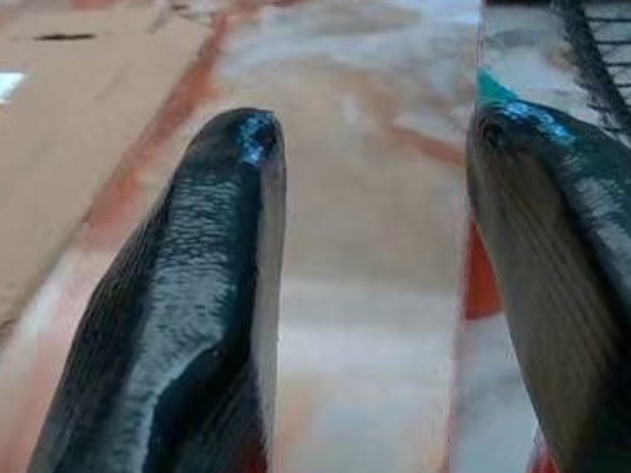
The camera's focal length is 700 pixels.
### Using depth, how far is the spot at pixel (424, 65) from the spot at pixel (542, 412)?
26.9 cm.

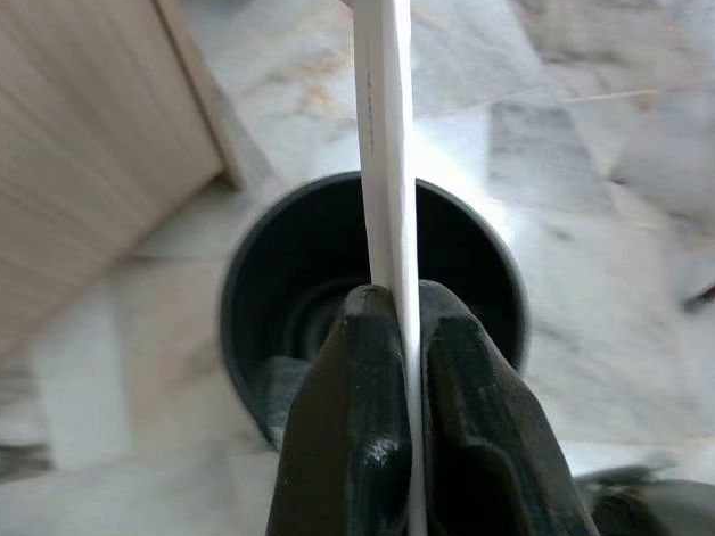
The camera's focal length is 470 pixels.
### Using depth, how far is the spot at pixel (622, 280) from the spot at pixel (34, 183)?
84.5 cm.

